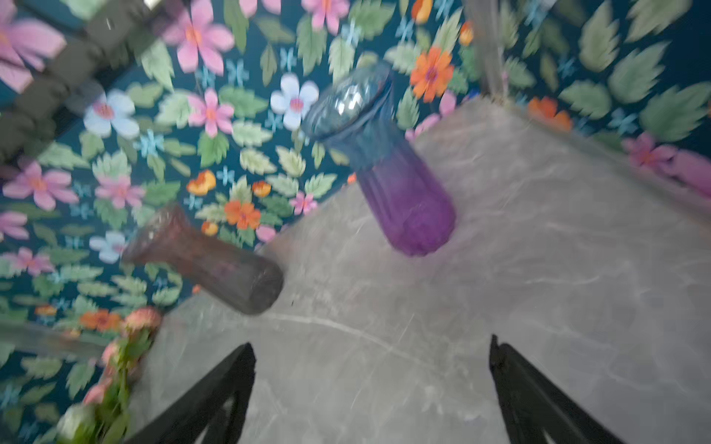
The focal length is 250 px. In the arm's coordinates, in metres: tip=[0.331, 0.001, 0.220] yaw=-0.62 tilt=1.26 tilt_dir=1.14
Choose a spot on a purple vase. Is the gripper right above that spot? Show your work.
Purple vase: pixel (416, 202)
Going straight down, the gripper lands at: (487, 421)
Error right in the image ≈ -0.001 m
Error up in the image ≈ 0.176 m
Image right, in the arm's axes = (cos(yaw), sin(yaw)) = (cos(-0.62), sin(-0.62)) = (0.814, -0.581)
Image up, in the arm's axes = (-sin(yaw), cos(yaw)) = (0.581, 0.814)
Move = error right * image right + error up * image up = -0.001 * (0.814, -0.581) + 0.176 * (0.581, 0.814) = (0.101, 0.144) m
Target = tip + move = (0.331, 0.001) + (0.101, 0.144) = (0.432, 0.145) m
Length of the move = sqrt(0.101^2 + 0.144^2) = 0.176 m
Lined up (within 0.02 m)? 0.176 >= 0.02, so no
